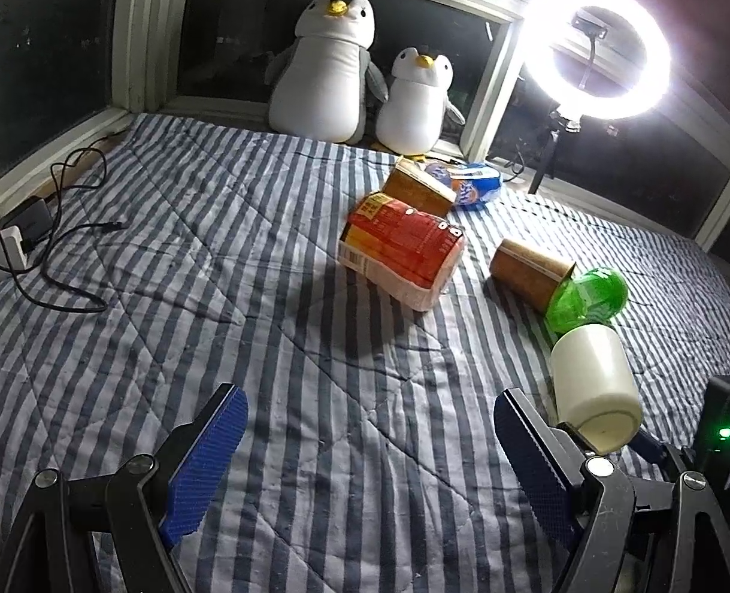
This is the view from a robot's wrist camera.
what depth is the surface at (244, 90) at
69.1 cm
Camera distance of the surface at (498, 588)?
18.0 cm
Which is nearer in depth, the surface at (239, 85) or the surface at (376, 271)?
the surface at (376, 271)
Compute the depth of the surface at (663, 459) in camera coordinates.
19.9 cm
